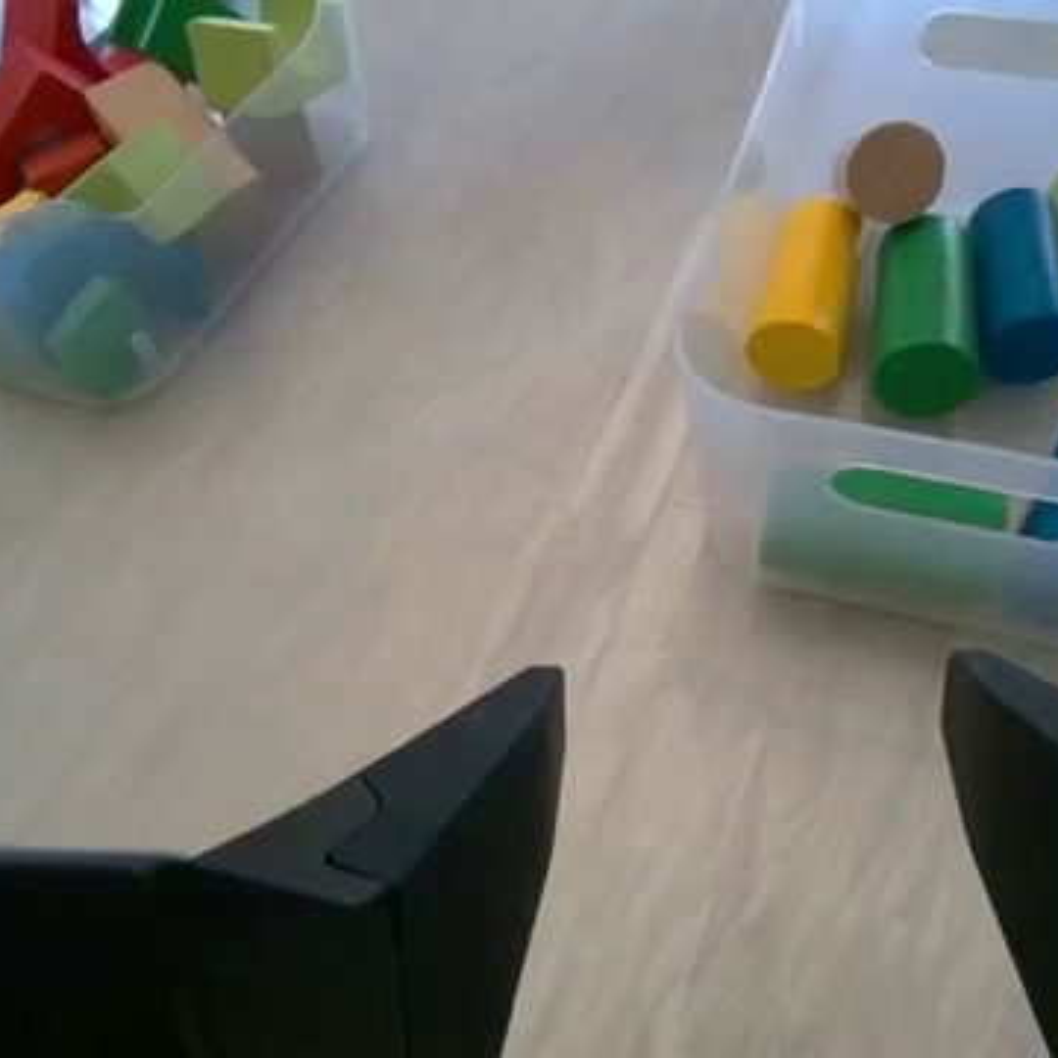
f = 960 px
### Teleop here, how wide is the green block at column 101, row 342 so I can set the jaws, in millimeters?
29 millimeters

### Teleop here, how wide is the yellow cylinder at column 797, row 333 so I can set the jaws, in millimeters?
26 millimeters

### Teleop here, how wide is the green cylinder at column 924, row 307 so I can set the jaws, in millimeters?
28 millimeters

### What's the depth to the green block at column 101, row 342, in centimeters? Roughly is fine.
30 centimeters

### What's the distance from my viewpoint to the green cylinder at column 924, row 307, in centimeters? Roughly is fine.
28 centimeters

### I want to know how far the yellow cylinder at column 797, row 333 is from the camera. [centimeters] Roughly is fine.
28 centimeters

